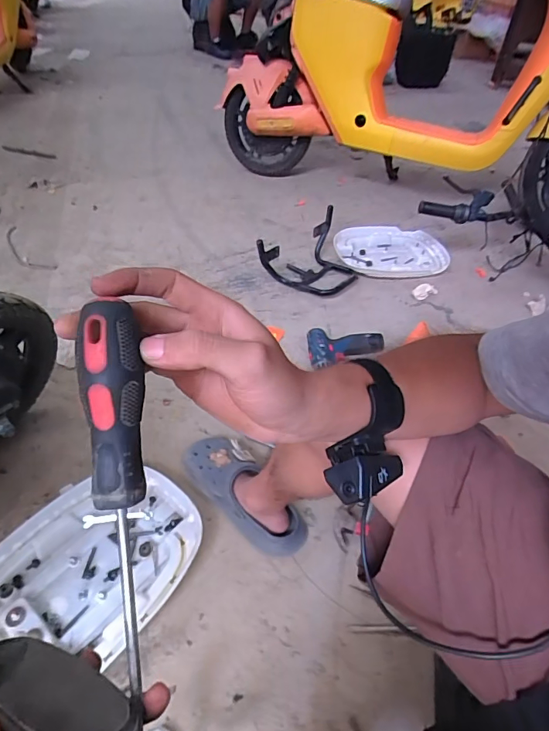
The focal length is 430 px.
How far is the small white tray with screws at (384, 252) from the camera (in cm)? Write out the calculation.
Endpoints: (335, 252), (448, 252)
Real size ≈ 38.7 cm
Size in the image = 448 - 335 = 113 px
Depth = focal length × real size / size in the image = 430 × 38.7 / 113 = 147.3 cm
